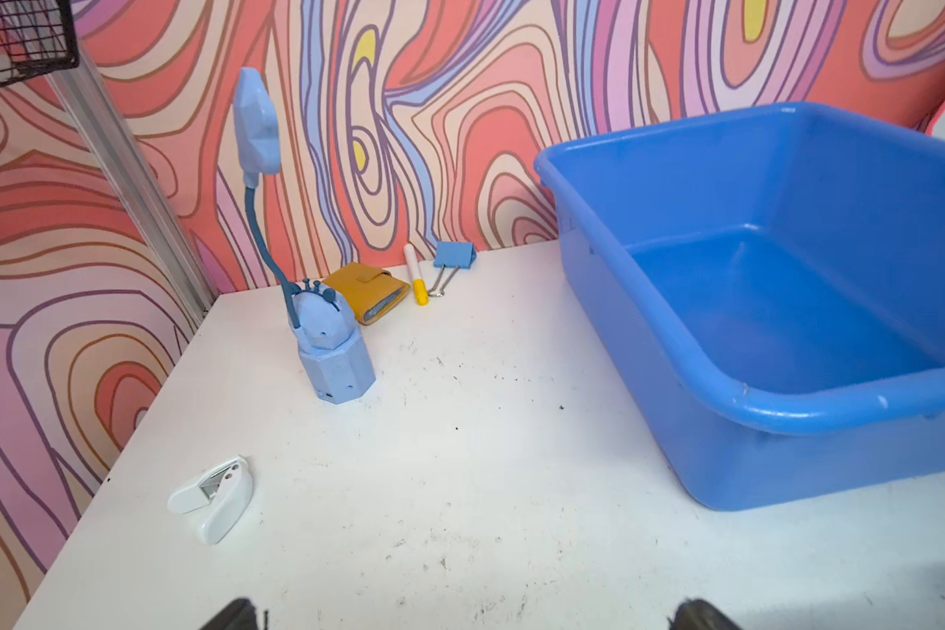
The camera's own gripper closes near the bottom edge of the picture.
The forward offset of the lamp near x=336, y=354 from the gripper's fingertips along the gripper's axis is 29 centimeters.
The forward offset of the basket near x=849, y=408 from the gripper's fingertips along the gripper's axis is 10 centimeters.
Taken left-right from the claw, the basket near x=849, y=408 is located 16 centimeters right.
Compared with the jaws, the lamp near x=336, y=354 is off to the left.
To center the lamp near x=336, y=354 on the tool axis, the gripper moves 11 centimeters left and 7 centimeters down.
